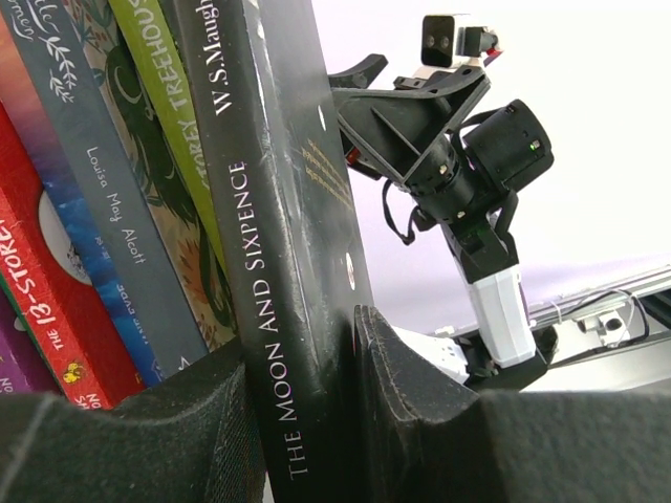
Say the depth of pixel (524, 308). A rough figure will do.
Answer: roughly 21 inches
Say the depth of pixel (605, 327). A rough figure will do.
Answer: roughly 34 inches
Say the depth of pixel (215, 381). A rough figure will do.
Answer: roughly 3 inches
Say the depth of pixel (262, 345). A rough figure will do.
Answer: roughly 4 inches
